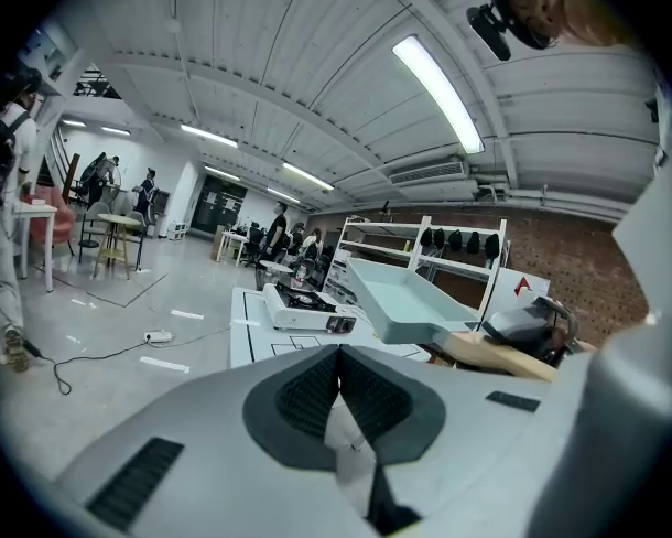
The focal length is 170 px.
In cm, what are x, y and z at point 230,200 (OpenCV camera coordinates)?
(-350.8, -228.8, 474.1)

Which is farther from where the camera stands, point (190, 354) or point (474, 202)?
point (474, 202)

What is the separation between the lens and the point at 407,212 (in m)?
3.220

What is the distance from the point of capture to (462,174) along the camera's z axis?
66.88 inches

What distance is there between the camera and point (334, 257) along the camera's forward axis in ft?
13.473

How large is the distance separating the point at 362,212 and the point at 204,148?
516.2 cm

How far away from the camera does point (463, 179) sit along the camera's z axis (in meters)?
1.814

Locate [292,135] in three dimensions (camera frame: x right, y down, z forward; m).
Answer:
(-0.804, -2.479, 2.511)

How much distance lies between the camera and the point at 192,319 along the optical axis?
4.677ft

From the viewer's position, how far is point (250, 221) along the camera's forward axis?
5021 millimetres

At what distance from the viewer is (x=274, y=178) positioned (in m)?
4.904

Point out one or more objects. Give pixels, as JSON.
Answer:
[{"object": "pan", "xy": [410, 305]}]

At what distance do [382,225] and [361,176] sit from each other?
143.3 centimetres

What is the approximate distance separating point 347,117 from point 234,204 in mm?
4634

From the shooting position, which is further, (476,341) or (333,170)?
(333,170)

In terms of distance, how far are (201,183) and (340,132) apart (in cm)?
537.0

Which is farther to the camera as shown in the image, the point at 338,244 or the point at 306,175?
the point at 338,244

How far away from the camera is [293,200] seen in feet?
17.551
